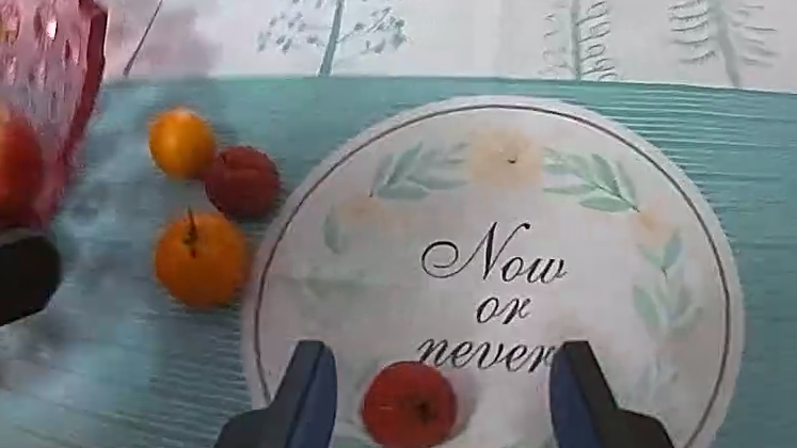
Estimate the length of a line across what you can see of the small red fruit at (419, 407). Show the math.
Real span ~ 3.4 cm
Opposite edges: (360, 407), (459, 407)
Span in the image = 459 - 360 = 99 px
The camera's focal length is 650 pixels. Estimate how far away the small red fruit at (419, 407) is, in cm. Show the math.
Distance from the camera = focal length * real span / span in the image = 650 * 3.4 / 99 = 22.3 cm
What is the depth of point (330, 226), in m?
0.28
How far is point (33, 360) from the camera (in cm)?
26.2
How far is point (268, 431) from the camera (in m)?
0.09
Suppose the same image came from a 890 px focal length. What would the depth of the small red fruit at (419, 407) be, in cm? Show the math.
Distance from the camera = focal length * real span / span in the image = 890 * 3.4 / 99 = 30.6 cm
